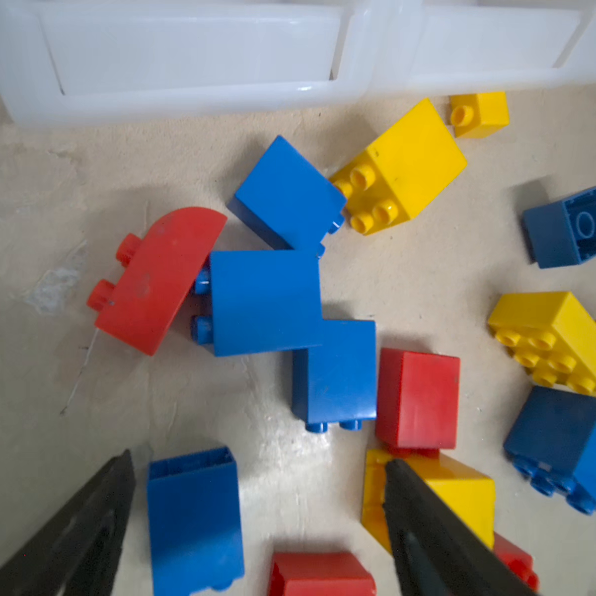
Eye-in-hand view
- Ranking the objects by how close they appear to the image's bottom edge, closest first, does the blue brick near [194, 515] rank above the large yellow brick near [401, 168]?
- Yes.
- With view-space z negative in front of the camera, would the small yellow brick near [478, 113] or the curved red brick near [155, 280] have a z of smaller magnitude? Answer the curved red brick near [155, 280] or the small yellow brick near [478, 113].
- The curved red brick.
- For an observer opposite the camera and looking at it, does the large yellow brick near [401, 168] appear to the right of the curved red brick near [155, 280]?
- No.
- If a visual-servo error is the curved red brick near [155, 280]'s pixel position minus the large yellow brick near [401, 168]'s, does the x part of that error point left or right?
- Left.
